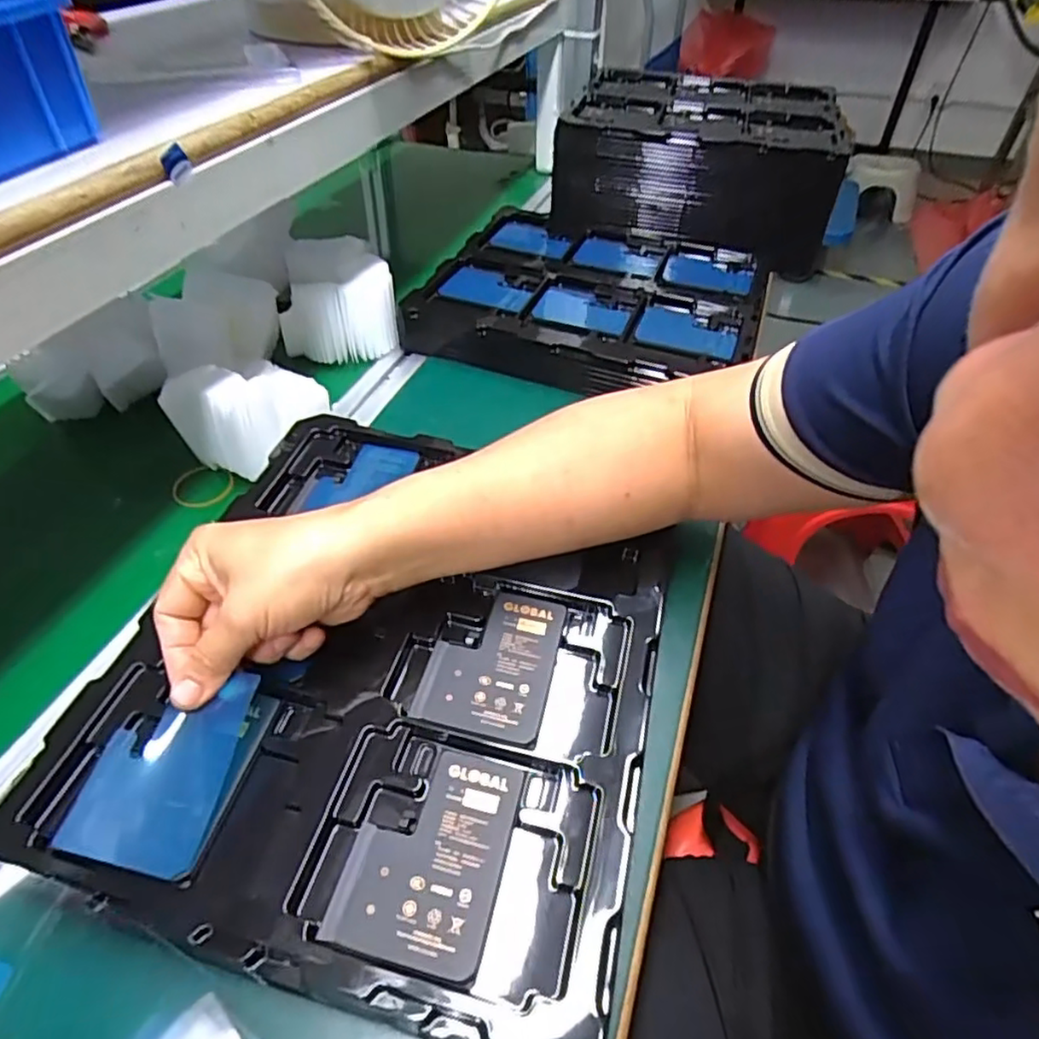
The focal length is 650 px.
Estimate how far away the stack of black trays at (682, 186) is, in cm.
80.5
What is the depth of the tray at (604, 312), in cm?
67.0
